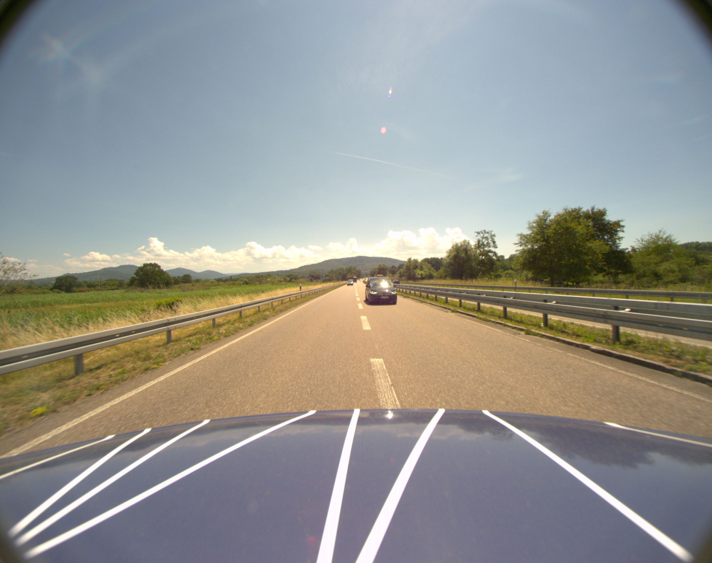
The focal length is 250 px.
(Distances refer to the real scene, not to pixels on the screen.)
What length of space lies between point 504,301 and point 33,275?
24.1m

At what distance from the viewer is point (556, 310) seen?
6605 mm

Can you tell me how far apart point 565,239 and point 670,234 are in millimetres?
33451

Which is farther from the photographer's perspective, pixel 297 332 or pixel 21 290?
pixel 21 290

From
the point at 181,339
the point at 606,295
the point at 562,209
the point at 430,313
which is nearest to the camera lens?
the point at 181,339

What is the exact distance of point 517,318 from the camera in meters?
9.49

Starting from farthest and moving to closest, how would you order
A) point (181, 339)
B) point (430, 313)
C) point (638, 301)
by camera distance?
point (638, 301)
point (430, 313)
point (181, 339)

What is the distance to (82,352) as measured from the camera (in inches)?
165

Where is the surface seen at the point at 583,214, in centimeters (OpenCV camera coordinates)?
(3859, -1189, 4263)

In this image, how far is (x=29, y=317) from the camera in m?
12.7

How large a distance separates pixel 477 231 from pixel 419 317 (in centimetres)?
7281

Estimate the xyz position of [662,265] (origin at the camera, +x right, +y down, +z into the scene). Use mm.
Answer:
(49695, -3066, 40790)

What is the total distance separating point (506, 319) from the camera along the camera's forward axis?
9283mm

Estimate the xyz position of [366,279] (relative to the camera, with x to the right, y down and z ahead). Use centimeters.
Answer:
(79, -43, 2106)

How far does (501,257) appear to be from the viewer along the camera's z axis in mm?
72984

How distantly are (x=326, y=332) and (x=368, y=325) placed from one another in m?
1.73

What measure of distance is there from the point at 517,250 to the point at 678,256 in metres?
38.0

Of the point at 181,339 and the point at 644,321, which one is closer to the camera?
the point at 644,321

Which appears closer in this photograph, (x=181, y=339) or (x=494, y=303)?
(x=181, y=339)

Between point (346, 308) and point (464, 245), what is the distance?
55463mm

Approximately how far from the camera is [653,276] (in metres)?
37.7

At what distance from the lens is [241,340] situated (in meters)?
7.35

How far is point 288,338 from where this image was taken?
7434mm
